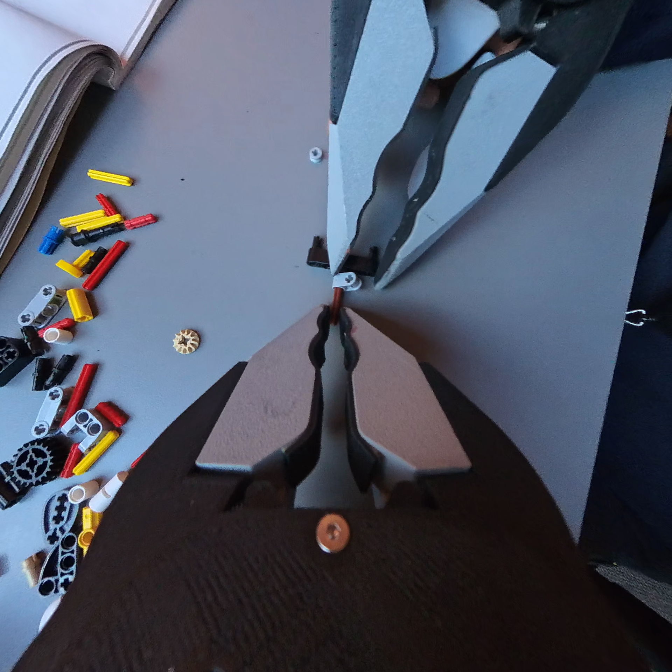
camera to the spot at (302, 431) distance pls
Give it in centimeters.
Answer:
The depth is 7.2 cm.
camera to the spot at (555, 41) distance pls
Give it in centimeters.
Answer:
The depth is 9.4 cm.
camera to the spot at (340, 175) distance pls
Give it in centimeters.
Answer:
The depth is 11.6 cm.
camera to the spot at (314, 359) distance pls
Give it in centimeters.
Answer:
The depth is 10.4 cm.
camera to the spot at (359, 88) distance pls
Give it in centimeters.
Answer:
The depth is 10.0 cm.
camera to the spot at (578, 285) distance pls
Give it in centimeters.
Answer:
The depth is 16.3 cm.
